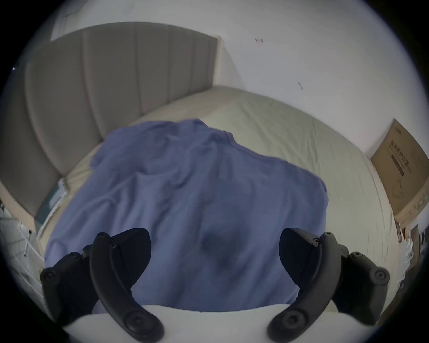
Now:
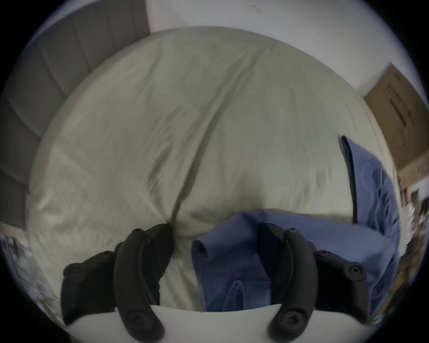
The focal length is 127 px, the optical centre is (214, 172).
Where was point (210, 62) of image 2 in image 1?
[302, 156]
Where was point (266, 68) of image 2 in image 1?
[324, 163]
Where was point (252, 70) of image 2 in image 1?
[320, 166]
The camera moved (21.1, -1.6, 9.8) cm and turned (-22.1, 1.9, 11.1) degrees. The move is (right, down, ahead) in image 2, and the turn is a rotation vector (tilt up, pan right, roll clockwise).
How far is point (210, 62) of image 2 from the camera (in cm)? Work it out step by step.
Same point in image 1: (302, 156)
Lens distortion: too large to triangulate
Estimated depth ≈ 15.3 cm
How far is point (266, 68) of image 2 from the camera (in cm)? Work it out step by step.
Same point in image 1: (324, 163)
Lens distortion: too large to triangulate
Estimated depth ≈ 15.9 cm
